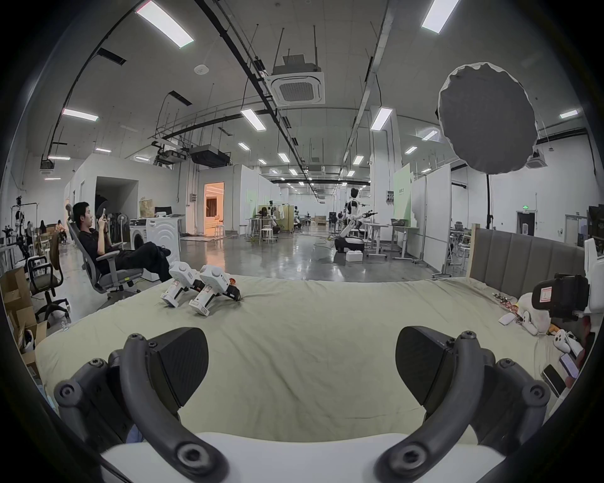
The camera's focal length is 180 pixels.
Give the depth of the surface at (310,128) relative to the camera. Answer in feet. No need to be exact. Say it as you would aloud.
twenty feet

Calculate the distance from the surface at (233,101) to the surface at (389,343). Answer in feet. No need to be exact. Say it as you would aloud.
twenty-one feet

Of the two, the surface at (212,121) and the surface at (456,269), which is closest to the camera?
the surface at (456,269)

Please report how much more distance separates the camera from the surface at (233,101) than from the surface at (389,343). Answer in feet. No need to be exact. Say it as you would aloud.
twelve feet

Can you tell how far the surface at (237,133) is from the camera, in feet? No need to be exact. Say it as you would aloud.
twenty feet

